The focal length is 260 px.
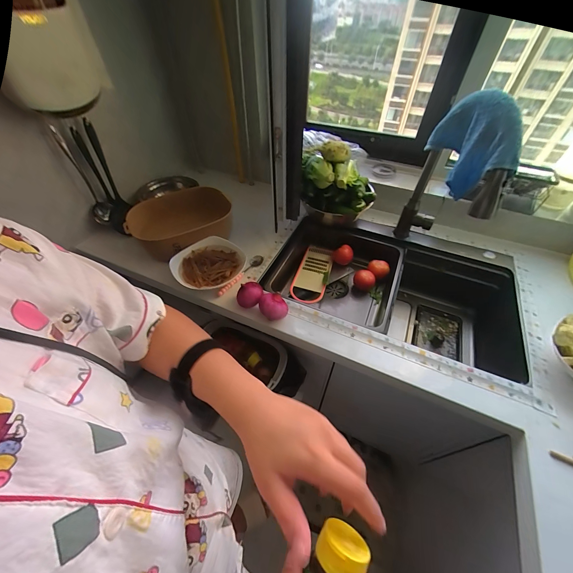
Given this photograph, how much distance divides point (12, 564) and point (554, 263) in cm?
126.7

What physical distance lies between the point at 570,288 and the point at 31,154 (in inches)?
64.96

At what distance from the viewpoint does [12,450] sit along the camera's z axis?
0.139m

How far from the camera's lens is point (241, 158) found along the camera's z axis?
111.6 centimetres

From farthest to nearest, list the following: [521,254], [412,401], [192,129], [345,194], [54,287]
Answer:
1. [192,129]
2. [521,254]
3. [345,194]
4. [412,401]
5. [54,287]

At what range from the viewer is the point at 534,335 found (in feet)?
2.146

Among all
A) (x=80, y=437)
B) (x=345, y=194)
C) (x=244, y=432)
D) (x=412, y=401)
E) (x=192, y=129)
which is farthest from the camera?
(x=192, y=129)

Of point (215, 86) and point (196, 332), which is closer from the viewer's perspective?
point (196, 332)

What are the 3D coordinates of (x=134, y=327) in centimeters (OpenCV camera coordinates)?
(-17.0, 4.6, 29.0)

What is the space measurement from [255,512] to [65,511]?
1167 mm

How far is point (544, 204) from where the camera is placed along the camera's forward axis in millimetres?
858

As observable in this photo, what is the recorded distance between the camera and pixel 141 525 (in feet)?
0.629

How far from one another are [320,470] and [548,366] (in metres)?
0.692

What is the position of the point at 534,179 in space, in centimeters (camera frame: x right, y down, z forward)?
(79.5, -34.4, 83.1)

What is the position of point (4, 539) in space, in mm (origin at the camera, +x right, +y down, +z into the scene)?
(-136, 122, 125)

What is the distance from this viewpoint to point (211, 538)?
1.025ft

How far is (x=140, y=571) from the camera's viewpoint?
0.627ft

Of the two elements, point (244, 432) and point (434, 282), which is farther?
point (434, 282)

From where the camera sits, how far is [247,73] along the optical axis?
2.809 feet

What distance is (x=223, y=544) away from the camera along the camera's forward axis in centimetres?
33.0

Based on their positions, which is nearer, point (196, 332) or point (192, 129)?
point (196, 332)

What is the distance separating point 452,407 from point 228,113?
1.196 m

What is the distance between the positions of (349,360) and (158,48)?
133.7cm
